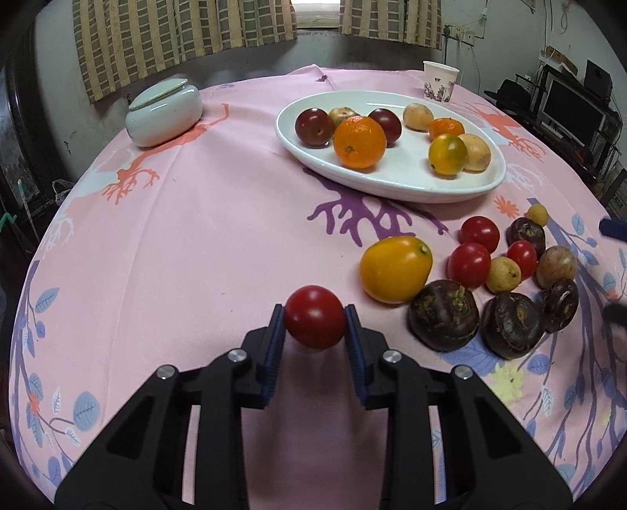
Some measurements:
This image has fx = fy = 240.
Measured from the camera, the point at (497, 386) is 0.093 metres away.
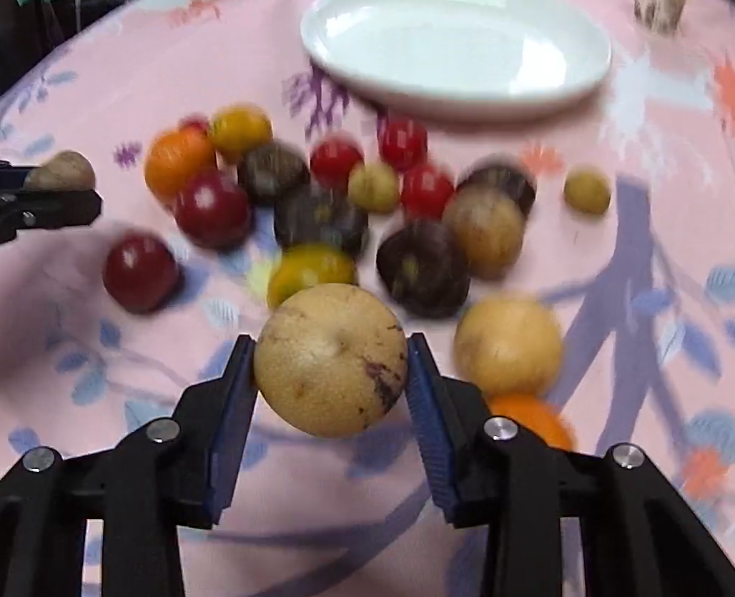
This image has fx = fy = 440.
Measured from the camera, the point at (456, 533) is 0.145 metres away.
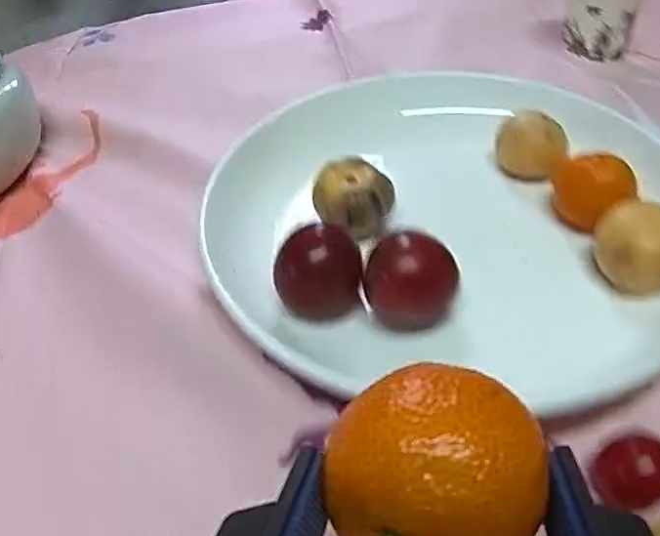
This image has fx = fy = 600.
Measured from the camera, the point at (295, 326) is 0.250 metres away.
